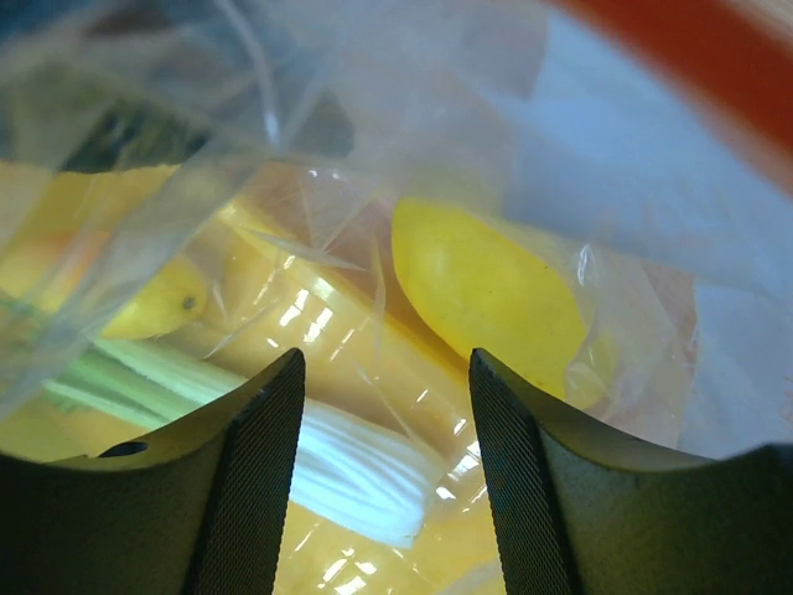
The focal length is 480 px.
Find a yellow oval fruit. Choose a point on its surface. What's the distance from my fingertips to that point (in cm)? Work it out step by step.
Where the fingertips would meet: pixel (387, 361), depth ≈ 14.9 cm
Yellow oval fruit: pixel (483, 291), depth ≈ 21.7 cm
Forward = object depth - fingertip depth = 21.7 - 14.9 = 6.8 cm
Right of the fingertips ≈ 4.3 cm
Down from the fingertips ≈ -2.2 cm
Distance = √(forward² + right² + down²) = √(6.8² + 4.3² + (-2.2)²) = 8.3 cm
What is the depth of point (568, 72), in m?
0.226
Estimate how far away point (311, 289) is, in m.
0.272
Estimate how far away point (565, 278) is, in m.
0.230
